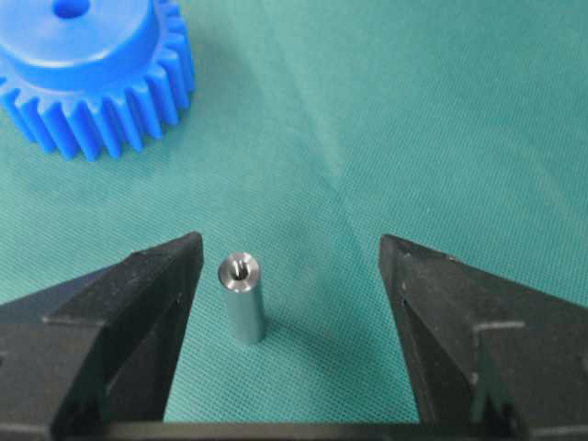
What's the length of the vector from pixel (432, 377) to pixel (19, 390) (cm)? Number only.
8.2
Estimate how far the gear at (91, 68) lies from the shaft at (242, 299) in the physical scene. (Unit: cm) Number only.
10.6
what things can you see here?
blue gear, small metal shaft, black gripper fingers, green surface
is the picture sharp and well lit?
it's bright enough to see everything clearly, though it looks a little soft.
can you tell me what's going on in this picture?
a dark gripper's two fingers are on either side of a small metal shaft standing on a green surface, with a blue gear off in the upper left corner.
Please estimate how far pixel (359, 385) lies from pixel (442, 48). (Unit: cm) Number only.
16.2
